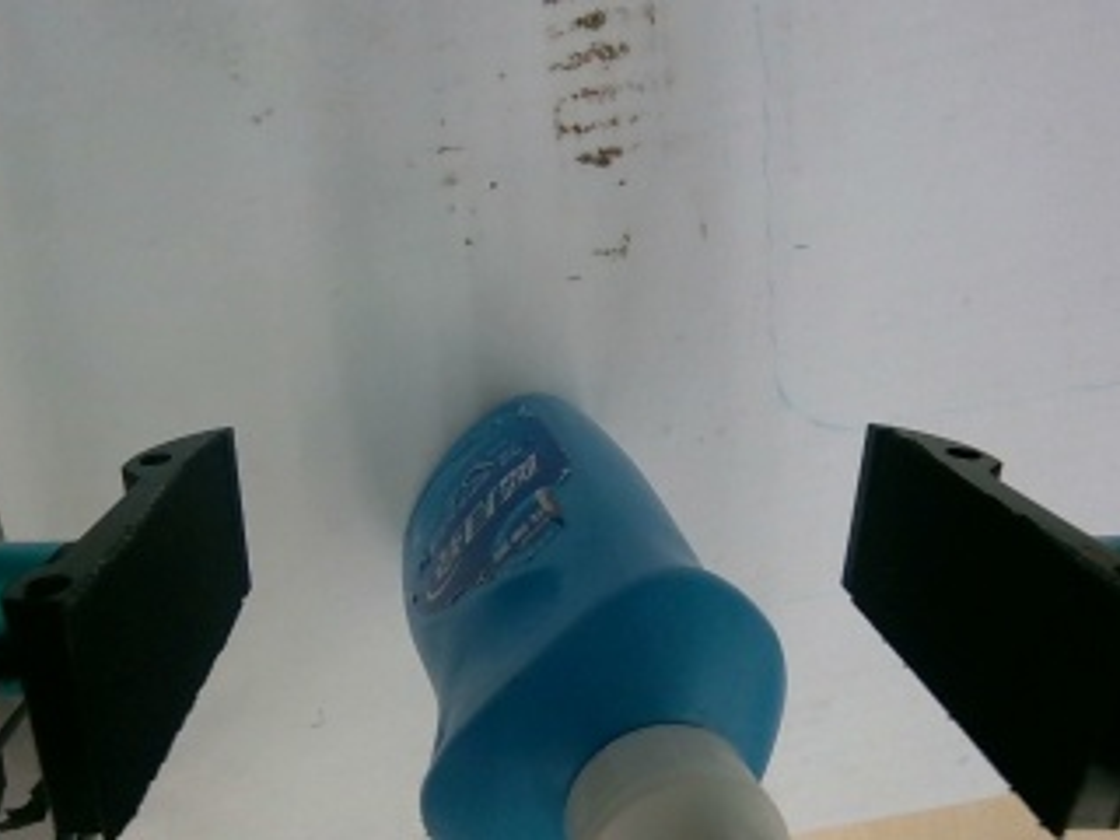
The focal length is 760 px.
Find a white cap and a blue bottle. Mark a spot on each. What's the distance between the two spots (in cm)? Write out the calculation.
White cap: at (663, 785), depth ≈ 11.1 cm
Blue bottle: at (603, 656), depth ≈ 13.4 cm
Difference across the image ≈ 1.3 cm
Depth difference = 13.4 - 11.1 = 2.3 cm
Distance = √(difference across the image² + depth difference²) = √(1.3² + 2.3²) = 2.6 cm
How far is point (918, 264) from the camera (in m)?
0.297
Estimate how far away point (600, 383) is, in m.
0.297
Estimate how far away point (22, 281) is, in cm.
26.7
